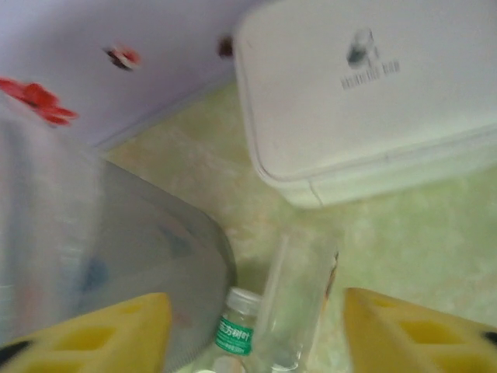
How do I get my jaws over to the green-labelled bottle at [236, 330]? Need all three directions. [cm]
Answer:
left 1.6, down 19.0 and forward 14.9
